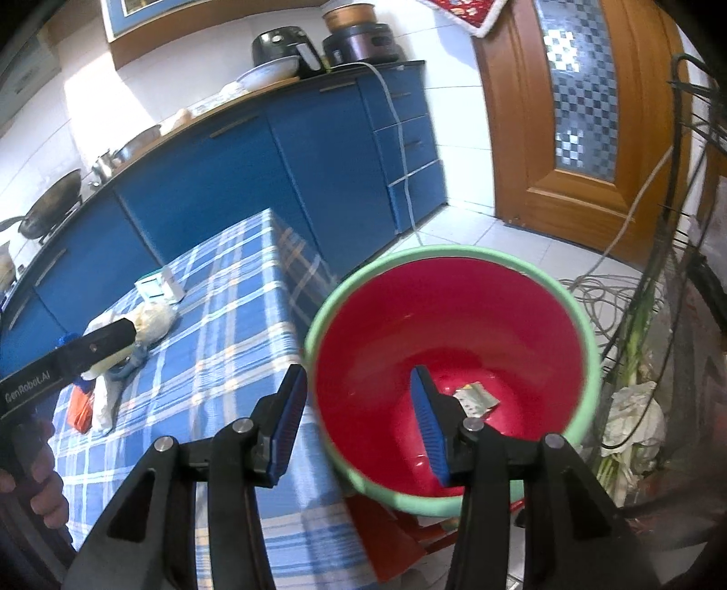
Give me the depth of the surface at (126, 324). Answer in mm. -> around 138 millimetres
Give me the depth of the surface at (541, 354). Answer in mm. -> around 242 millimetres
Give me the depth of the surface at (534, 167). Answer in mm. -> around 838 millimetres
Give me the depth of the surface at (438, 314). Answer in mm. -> around 322 millimetres
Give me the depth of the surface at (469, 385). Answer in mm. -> around 385 millimetres
